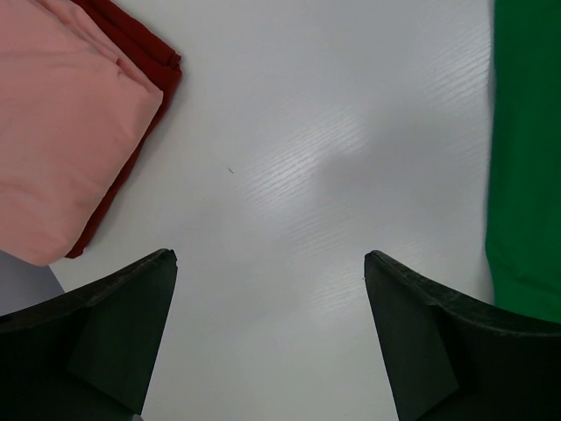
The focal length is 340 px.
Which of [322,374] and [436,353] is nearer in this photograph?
[436,353]

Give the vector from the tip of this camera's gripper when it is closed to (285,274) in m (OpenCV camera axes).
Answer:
(0.008, 0.045, 0.205)

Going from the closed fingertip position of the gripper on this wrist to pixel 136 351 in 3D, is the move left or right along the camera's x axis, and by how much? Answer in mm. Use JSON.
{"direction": "left", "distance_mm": 42}

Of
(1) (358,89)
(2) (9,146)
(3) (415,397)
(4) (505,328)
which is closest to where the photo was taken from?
(4) (505,328)

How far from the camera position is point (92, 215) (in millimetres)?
369

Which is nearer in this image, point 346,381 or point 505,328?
point 505,328

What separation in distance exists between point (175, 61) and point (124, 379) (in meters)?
0.299

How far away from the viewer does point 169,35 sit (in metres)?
0.329

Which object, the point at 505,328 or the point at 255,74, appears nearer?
the point at 505,328

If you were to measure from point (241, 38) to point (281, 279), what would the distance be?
236mm

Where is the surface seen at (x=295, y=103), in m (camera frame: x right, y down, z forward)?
(0.012, -0.102, 0.314)

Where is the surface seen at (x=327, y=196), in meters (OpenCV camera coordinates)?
(0.042, -0.018, 0.326)

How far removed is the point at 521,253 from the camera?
0.961 feet

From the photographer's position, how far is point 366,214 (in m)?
0.320

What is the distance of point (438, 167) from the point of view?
297 mm

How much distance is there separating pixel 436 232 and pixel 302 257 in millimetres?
127

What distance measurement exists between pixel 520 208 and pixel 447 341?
26.8 centimetres

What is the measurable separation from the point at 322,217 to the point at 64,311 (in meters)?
0.268

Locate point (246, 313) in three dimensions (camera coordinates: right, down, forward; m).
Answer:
(-0.040, 0.107, 0.376)

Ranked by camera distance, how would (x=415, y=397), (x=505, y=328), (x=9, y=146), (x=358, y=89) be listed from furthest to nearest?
(x=9, y=146) > (x=358, y=89) > (x=415, y=397) > (x=505, y=328)

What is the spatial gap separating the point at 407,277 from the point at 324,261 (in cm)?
23.7

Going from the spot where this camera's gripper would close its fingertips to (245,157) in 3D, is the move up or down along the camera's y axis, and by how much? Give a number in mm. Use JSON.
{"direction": "up", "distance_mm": 73}

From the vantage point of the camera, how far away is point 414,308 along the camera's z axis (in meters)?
0.093

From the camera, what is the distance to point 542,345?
48 millimetres

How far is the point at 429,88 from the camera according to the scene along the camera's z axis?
0.285 m

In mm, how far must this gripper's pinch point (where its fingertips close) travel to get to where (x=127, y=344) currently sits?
66

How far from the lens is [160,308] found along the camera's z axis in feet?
0.430
